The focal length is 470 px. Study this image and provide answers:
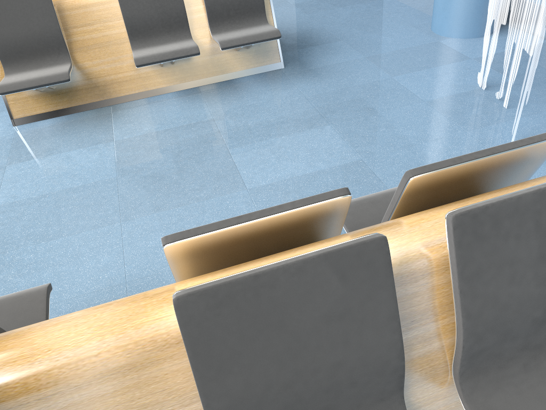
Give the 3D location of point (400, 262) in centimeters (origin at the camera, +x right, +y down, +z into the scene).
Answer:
(32, 14, 117)

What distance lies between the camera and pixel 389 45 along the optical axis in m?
4.36

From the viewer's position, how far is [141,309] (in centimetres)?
110

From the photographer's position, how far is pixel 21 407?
1.02 m

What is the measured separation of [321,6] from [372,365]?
516 centimetres

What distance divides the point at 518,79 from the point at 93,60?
10.8 ft

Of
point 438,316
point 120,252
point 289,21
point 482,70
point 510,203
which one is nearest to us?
point 510,203

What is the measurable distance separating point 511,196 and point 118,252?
6.33ft

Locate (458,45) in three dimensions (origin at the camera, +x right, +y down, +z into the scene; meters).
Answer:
(1.65, -1.42, 4.20)

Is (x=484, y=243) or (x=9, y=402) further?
(x=484, y=243)

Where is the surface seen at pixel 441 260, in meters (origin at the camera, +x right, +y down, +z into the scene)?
(0.42, 0.14, 1.19)

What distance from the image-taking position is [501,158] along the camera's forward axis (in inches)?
51.3

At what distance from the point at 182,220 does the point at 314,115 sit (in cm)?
137

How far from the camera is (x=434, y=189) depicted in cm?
134

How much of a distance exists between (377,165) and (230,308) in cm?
203

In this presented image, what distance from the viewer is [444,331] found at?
125cm

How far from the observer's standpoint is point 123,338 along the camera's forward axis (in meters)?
1.06

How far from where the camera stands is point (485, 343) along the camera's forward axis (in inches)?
47.9

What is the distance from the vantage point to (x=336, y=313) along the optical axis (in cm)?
107

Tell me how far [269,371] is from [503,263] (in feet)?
2.04

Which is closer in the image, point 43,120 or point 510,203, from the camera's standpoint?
point 510,203

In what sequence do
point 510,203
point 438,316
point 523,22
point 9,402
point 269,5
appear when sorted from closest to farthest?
point 9,402, point 510,203, point 438,316, point 523,22, point 269,5

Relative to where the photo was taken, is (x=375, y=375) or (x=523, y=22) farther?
(x=523, y=22)
